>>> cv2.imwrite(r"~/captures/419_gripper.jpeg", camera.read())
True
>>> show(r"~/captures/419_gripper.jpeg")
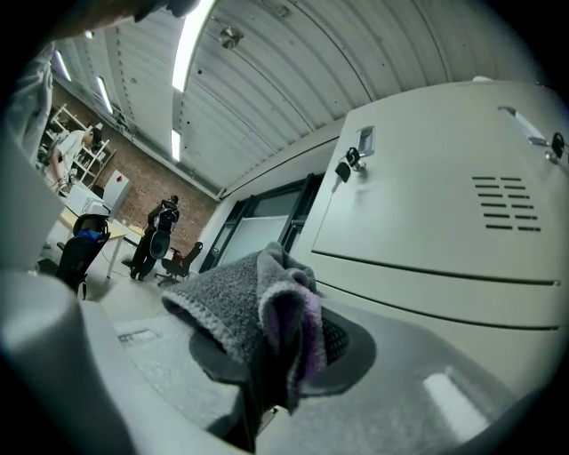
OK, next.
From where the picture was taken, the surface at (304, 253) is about 0.17 meters away.
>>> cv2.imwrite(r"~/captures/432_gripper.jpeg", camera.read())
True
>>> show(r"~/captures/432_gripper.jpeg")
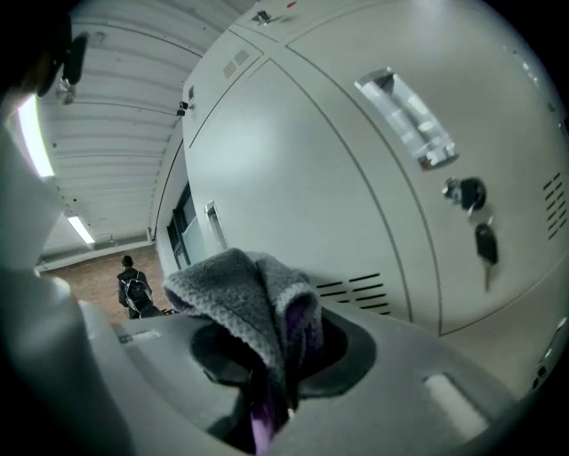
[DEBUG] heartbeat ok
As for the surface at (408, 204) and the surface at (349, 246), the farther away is the surface at (349, 246).
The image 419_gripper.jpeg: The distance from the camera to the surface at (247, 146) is 2.08 meters.
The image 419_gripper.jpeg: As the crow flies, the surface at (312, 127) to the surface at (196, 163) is 3.29 meters.
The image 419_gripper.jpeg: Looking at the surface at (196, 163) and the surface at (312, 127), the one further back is the surface at (196, 163).
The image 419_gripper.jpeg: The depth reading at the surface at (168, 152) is 2.77 meters.
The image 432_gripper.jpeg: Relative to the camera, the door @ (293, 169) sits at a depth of 0.13 meters.
